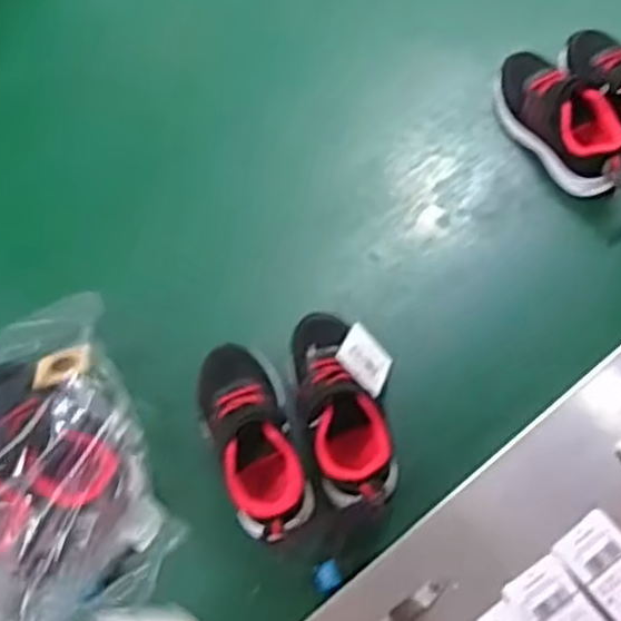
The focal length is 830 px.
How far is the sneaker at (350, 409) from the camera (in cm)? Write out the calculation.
Edge pixels: (331, 313), (344, 507)
Physical span across the line of sight ≈ 17.1 cm
Span in pixels = sqrt((344 - 331)^2 + (507 - 313)^2) = 194 px
Distance = focal length * physical span / span in pixels = 830 * 17.1 / 194 = 73.2 cm
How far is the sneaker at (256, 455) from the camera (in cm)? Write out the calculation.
Edge pixels: (218, 346), (283, 539)
Physical span across the line of sight ≈ 17.7 cm
Span in pixels = sqrt((283 - 218)^2 + (539 - 346)^2) = 204 px
Distance = focal length * physical span / span in pixels = 830 * 17.7 / 204 = 72.0 cm
